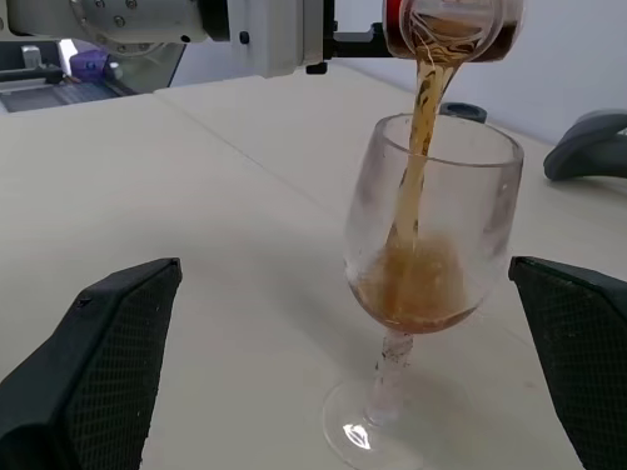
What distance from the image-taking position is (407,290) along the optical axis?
0.660ft

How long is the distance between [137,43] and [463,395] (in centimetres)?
27.1

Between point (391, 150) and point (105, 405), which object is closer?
point (105, 405)

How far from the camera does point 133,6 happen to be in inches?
9.26

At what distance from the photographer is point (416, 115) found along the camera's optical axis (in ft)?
0.635

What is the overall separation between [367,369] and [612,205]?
0.378m

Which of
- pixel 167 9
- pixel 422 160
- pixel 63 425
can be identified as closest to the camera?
pixel 63 425

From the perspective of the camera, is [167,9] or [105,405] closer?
[105,405]

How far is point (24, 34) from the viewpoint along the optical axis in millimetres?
242

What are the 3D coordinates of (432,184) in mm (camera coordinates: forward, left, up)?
(177, -42, 18)

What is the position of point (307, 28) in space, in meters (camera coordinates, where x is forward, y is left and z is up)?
(0.219, 0.003, 0.093)

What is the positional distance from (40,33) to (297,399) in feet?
0.791

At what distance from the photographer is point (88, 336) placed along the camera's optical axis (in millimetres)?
66

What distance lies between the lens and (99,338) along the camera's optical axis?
6.6cm

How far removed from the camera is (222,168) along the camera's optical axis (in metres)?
0.533

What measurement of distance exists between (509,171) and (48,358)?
162 mm

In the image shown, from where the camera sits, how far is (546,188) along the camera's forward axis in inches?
21.71

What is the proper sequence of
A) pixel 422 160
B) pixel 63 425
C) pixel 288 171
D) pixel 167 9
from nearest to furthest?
pixel 63 425
pixel 422 160
pixel 167 9
pixel 288 171

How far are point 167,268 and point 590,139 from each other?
538 millimetres

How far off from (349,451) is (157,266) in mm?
210

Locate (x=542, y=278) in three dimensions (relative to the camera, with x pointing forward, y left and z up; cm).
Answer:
(9.4, -4.3, -0.8)

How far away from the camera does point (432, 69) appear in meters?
0.180

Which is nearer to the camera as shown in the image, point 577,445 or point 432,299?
point 577,445
